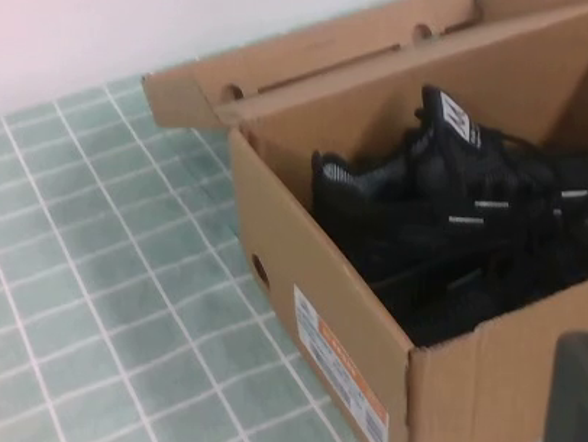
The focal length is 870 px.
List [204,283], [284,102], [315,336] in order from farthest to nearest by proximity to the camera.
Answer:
[204,283], [284,102], [315,336]

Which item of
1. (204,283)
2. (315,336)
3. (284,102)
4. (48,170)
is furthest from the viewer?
(48,170)

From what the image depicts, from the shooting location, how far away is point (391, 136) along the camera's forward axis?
0.59m

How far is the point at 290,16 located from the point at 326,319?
1.528ft

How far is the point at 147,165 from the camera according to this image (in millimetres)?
706

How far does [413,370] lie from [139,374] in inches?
8.48

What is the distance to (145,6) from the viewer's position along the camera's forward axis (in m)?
0.78

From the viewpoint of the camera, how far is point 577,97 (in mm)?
656

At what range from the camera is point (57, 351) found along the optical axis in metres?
0.57

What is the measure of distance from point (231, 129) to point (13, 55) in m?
0.32

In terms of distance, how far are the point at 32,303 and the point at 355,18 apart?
35.6 centimetres

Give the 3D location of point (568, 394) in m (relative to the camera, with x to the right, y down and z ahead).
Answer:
(0.030, 0.019, 0.096)

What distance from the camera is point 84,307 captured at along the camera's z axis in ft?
1.95

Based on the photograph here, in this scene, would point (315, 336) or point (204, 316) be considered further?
point (204, 316)

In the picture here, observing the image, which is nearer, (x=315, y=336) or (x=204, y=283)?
(x=315, y=336)

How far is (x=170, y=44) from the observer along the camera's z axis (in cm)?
81.9

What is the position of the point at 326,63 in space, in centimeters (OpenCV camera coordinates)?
(2.8, -13.5, 74.6)

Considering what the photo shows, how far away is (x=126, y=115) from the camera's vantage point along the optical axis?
761mm

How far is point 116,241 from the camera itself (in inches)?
25.22

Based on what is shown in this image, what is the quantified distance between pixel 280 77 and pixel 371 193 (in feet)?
0.75

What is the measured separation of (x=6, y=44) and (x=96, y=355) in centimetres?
32.2

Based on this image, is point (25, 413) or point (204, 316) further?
point (204, 316)

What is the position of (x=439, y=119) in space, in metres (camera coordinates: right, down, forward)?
(0.090, -0.063, 0.541)
